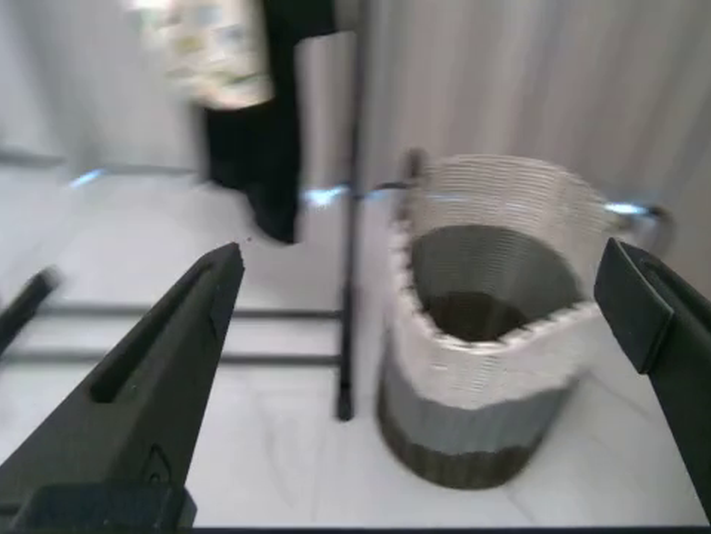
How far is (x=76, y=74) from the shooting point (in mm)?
1496

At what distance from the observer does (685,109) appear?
1.467 meters

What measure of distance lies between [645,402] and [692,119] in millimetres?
1040

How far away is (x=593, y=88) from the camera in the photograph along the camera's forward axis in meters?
1.441

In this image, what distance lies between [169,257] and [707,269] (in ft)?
4.677

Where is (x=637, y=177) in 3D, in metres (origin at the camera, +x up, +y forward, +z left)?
(0.319, 1.637, -1.003)

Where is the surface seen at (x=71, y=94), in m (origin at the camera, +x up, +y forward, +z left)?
(0.533, 1.519, 0.873)

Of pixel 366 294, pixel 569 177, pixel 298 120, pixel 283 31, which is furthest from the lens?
pixel 366 294

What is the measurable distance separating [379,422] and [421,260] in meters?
0.309

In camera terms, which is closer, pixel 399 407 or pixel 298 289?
pixel 399 407

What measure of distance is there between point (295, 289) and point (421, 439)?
24.38 inches

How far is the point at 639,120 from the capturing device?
1.504 m

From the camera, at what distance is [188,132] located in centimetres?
159.2

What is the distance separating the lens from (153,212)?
1470 millimetres

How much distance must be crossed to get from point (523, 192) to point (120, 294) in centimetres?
94.9

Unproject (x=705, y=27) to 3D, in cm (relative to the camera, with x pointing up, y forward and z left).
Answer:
(70.0, 132.3, -102.3)

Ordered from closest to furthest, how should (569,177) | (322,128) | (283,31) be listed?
(283,31) < (569,177) < (322,128)

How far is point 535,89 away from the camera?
4.770 feet

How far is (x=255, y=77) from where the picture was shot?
2.050 ft

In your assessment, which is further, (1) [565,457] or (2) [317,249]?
(2) [317,249]

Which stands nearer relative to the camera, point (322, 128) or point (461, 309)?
point (461, 309)

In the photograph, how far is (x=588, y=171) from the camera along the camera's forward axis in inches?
64.01

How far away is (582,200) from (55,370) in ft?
3.467
